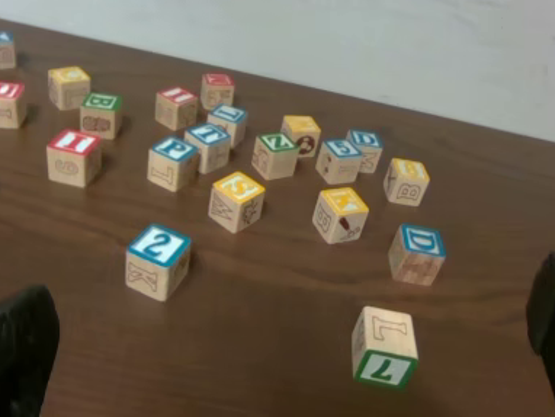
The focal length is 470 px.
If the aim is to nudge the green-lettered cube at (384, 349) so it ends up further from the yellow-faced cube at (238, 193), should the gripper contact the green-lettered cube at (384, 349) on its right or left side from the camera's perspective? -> left
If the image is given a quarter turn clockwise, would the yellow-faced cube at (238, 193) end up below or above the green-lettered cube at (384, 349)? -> above
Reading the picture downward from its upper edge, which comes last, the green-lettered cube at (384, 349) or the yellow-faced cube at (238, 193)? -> the green-lettered cube
